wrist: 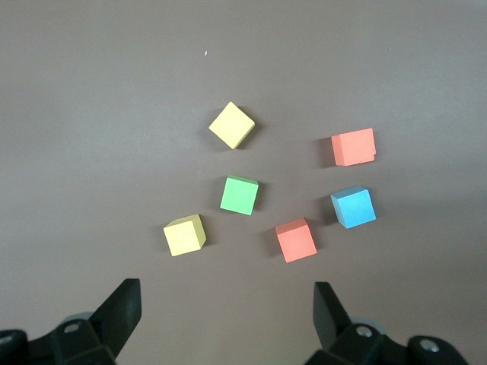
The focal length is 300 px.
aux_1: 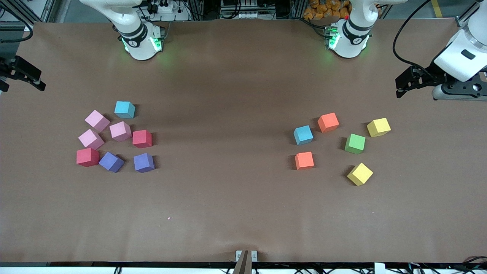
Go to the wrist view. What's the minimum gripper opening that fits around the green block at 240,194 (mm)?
62 mm
